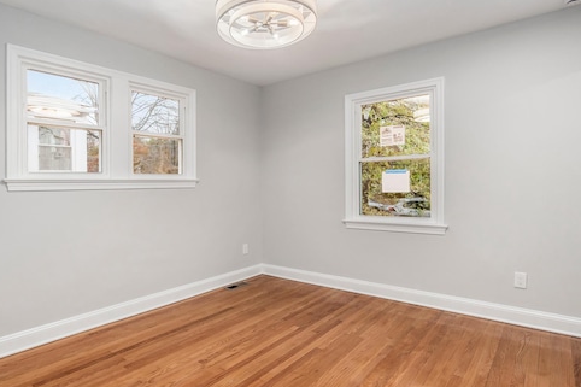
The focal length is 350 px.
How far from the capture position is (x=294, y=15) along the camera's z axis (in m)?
2.18

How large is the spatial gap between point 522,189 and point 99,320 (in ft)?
12.6

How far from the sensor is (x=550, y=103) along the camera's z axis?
3082mm

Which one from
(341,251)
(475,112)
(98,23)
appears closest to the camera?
(98,23)

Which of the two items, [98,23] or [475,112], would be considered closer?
[98,23]

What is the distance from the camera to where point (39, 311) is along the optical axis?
2.56 metres

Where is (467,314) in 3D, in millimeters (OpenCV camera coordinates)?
(1603, 1111, 3433)

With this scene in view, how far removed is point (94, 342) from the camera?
8.62ft

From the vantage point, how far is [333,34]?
3.22 m

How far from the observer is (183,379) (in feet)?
7.13

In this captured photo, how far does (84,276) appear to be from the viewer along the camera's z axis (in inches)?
112

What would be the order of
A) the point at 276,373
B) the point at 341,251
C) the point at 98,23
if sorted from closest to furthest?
the point at 276,373 < the point at 98,23 < the point at 341,251

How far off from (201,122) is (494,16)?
114 inches

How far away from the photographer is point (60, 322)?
106 inches

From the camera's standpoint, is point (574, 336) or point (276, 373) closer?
point (276, 373)

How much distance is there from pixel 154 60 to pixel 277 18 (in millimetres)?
1756

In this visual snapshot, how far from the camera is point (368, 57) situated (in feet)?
12.7

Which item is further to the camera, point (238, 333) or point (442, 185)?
point (442, 185)

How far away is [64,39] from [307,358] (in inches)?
125

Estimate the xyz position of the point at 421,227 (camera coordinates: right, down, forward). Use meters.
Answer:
(1.28, 0.34, 3.66)

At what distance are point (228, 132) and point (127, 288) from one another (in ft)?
7.07

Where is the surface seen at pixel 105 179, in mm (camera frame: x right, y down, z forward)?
(-1685, -132, 3004)

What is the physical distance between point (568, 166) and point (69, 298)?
4187 mm
